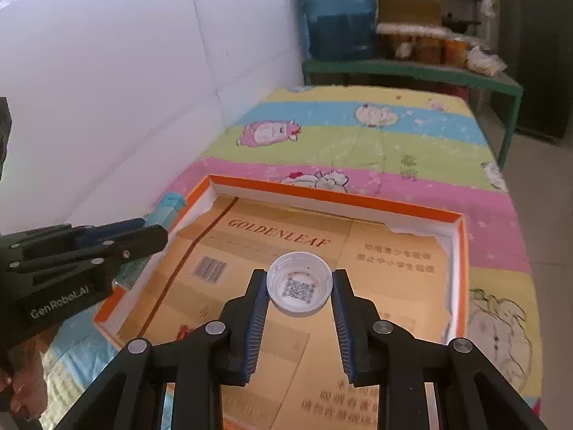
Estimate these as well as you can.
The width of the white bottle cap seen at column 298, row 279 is 29 millimetres.
